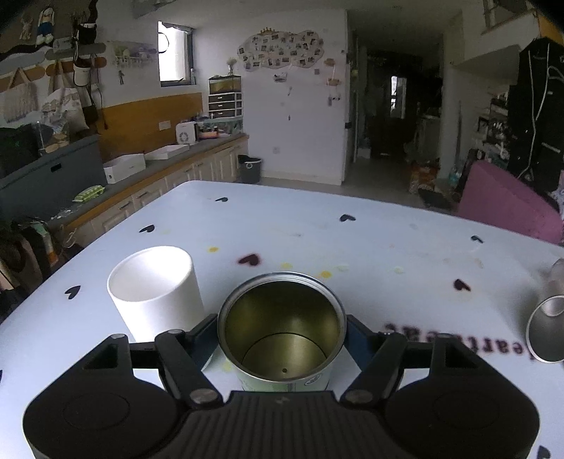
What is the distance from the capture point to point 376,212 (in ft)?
1.457

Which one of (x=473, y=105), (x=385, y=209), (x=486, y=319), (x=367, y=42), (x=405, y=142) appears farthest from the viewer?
(x=405, y=142)

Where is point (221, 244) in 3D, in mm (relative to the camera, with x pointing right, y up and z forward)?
(-82, 17, 358)

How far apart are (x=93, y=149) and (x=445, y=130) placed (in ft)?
9.608

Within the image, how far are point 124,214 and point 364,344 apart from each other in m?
1.614

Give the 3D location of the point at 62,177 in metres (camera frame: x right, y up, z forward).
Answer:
(-1.190, 0.439, 1.013)

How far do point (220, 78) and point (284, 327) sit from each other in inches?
114.34

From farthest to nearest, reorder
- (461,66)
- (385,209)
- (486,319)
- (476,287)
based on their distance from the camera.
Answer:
(461,66)
(385,209)
(476,287)
(486,319)

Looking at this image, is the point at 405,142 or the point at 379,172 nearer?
the point at 379,172

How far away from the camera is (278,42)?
1.953 metres

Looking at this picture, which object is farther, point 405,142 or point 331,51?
point 405,142

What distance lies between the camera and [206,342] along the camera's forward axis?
11.5cm

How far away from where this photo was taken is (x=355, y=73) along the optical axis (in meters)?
2.278

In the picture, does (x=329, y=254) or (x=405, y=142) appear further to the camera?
(x=405, y=142)

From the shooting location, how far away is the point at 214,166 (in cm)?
217.9

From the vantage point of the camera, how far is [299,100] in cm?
227.2

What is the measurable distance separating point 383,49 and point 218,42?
252.5cm

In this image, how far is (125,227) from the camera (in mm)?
411

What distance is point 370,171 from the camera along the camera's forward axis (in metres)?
3.104

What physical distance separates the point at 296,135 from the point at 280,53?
0.907m

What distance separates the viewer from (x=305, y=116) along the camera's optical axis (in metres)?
2.352

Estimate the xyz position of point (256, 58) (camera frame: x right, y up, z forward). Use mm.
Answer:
(-243, 2033, 2111)

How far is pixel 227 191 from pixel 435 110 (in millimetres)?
3778
